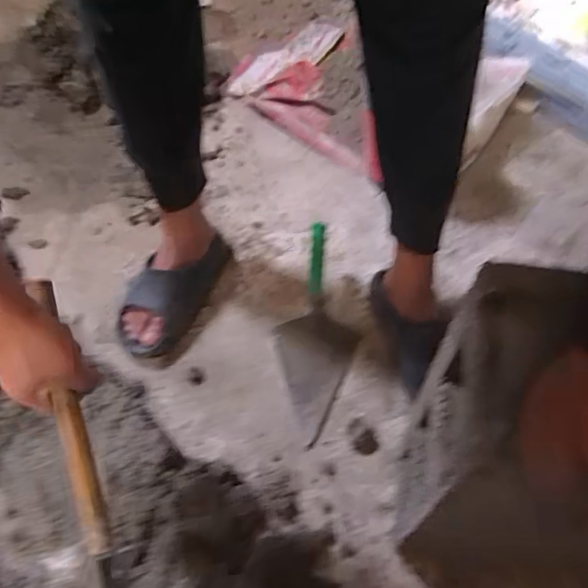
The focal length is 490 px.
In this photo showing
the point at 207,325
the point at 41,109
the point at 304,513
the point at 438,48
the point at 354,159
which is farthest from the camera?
the point at 41,109

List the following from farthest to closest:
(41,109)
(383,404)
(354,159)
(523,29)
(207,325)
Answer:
1. (523,29)
2. (41,109)
3. (354,159)
4. (207,325)
5. (383,404)

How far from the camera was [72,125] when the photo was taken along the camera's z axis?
44.79 inches

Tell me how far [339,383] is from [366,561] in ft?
0.803

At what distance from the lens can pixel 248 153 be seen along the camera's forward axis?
1.070 m

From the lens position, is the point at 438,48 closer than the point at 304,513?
Yes

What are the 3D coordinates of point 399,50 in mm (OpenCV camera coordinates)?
(121, -274, 576)

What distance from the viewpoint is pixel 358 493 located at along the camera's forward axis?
631mm

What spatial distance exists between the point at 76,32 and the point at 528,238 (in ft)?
3.625

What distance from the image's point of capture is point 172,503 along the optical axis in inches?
23.56

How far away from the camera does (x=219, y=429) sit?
2.267 feet

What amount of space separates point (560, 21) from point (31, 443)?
62.07 inches

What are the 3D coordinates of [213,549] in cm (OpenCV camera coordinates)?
(-9.6, 30.8, 56.9)

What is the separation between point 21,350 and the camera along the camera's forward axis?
0.437 m

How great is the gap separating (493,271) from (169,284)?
0.585 m

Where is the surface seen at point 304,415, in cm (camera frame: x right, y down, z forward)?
(1.6, 17.8, 70.3)

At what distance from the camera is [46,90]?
1169 millimetres

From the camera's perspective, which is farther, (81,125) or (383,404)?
(81,125)

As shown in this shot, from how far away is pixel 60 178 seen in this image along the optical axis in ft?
3.476

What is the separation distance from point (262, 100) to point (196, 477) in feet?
2.796

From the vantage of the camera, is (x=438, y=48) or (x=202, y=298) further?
(x=202, y=298)

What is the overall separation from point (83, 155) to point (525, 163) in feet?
3.020

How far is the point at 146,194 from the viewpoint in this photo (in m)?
0.990
